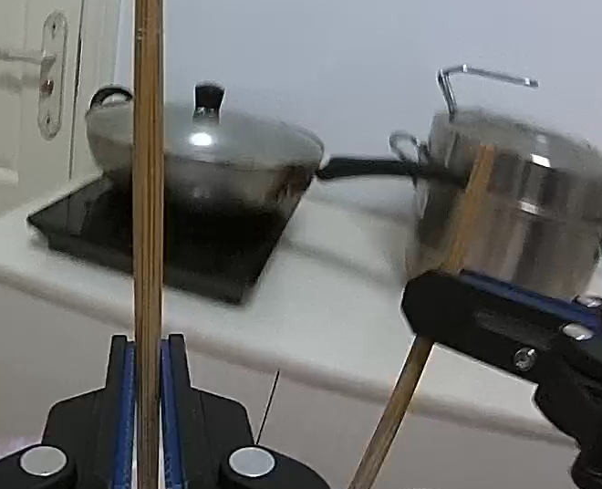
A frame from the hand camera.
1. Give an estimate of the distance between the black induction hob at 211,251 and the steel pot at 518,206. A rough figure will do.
roughly 347 mm
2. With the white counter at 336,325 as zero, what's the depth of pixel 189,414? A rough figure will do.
roughly -530 mm
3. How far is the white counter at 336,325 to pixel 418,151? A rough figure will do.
roughly 251 mm
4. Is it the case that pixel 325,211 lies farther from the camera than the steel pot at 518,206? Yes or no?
yes
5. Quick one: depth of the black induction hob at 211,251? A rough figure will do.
roughly 631 mm
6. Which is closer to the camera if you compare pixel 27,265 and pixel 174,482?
pixel 174,482
